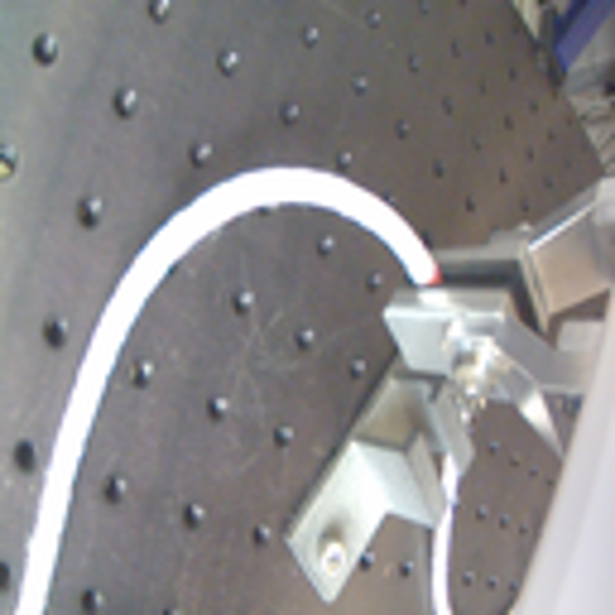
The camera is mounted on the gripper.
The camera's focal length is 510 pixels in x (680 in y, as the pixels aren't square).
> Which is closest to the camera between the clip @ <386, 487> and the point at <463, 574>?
the clip @ <386, 487>
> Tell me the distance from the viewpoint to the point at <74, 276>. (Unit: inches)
4.8 in
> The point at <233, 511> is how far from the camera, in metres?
0.148 m
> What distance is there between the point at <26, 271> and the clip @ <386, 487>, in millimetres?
127 mm
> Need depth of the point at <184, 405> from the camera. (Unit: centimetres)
14.0 cm
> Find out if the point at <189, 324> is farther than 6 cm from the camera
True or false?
true
